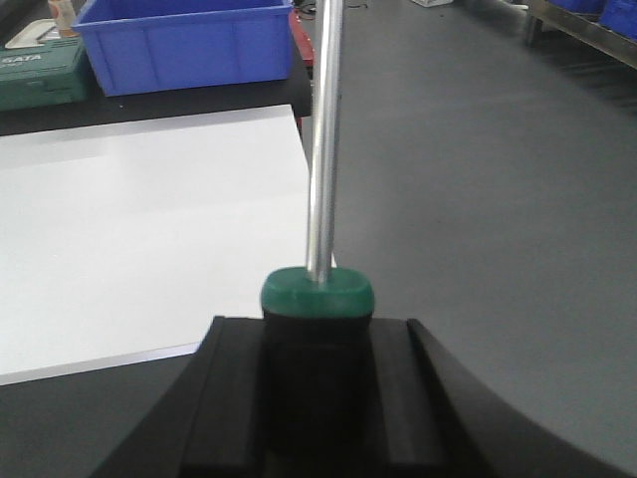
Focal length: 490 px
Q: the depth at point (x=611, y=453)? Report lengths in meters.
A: It's roughly 1.24 m from the lens.
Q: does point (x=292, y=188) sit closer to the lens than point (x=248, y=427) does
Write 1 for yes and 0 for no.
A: 0
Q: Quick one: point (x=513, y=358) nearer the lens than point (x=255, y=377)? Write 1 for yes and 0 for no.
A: 0
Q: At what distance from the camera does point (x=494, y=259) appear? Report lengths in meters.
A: Roughly 1.80 m from the viewpoint.
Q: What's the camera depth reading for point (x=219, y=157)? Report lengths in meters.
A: 1.01 m or so.
